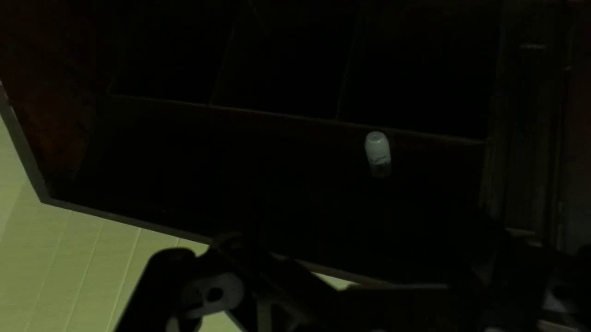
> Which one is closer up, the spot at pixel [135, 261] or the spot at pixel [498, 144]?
the spot at pixel [498, 144]
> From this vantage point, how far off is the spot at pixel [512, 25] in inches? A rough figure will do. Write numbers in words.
eleven inches
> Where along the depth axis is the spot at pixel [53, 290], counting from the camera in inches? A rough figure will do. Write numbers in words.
twenty-five inches
